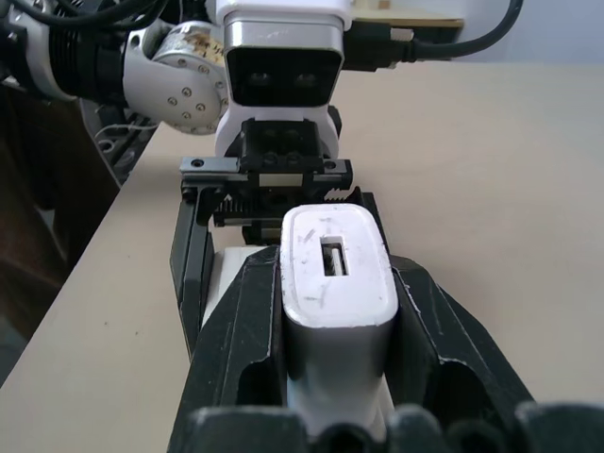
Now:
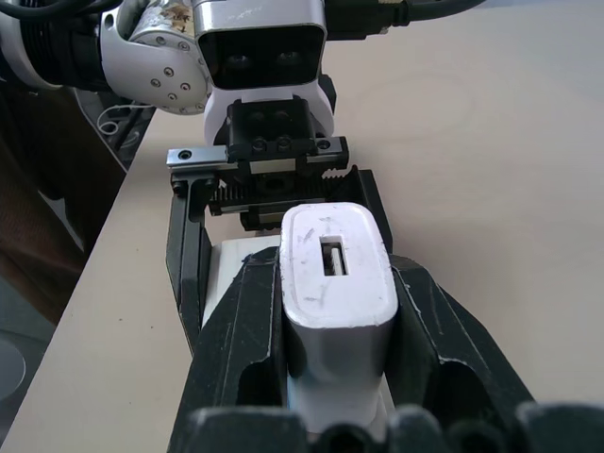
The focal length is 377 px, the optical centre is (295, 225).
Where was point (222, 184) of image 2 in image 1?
[228, 197]
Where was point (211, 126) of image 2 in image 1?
[224, 140]
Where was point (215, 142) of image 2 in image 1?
[226, 155]
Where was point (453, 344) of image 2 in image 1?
on the gripper
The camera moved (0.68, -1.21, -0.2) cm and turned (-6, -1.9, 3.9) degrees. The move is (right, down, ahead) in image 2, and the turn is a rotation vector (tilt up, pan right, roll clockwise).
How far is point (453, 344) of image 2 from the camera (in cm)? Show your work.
In image 1: it moves with the camera, so can't triangulate
Estimated depth ≈ 6.2 cm
